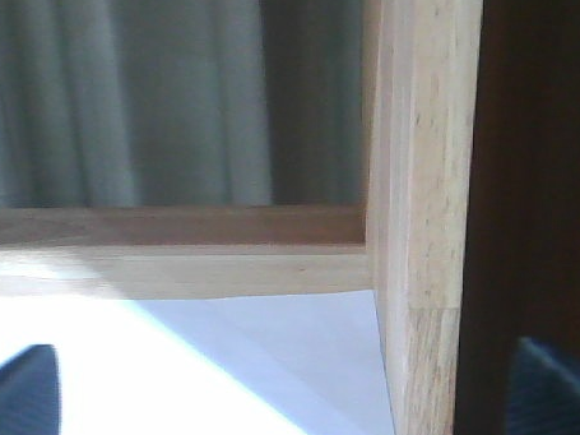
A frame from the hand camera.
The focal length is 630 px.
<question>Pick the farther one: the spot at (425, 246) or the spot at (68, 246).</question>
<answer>spot at (68, 246)</answer>
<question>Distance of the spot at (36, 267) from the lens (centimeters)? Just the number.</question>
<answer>40.9</answer>
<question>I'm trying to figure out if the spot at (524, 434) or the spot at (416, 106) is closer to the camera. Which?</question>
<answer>spot at (524, 434)</answer>
